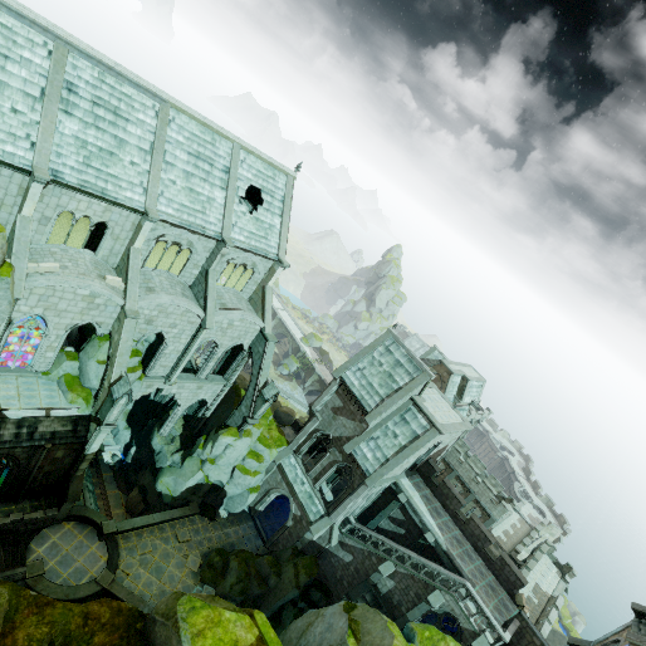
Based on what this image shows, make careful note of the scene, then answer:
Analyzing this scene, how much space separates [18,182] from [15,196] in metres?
0.81

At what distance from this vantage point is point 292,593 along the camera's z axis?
30607 millimetres

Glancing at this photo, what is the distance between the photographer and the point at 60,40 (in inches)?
818

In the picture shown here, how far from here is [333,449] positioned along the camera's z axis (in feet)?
111

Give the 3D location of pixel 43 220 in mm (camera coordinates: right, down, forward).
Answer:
(-15729, -5749, 22006)

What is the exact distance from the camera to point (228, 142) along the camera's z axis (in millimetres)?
29457

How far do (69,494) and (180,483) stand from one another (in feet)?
29.8

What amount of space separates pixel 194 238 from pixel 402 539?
2832 cm

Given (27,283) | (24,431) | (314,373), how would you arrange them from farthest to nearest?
(314,373)
(24,431)
(27,283)

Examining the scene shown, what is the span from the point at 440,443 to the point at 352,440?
7.56 m

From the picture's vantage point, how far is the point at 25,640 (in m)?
10.5

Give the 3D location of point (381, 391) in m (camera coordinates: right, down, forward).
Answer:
(4.61, 5.47, 32.33)

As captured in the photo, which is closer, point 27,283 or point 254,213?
point 27,283

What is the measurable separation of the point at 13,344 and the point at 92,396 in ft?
48.4

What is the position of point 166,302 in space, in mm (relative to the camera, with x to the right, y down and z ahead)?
(-10394, -1371, 26247)

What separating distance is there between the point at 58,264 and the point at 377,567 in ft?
96.3

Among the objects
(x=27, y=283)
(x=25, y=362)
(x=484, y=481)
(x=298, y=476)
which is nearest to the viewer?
(x=27, y=283)

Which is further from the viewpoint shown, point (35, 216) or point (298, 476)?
point (298, 476)

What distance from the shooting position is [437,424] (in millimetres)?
31015

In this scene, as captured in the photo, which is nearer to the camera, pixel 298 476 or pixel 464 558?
pixel 464 558

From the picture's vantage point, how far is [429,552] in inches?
1220

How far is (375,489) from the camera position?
102 ft

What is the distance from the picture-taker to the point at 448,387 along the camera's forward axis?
5100cm
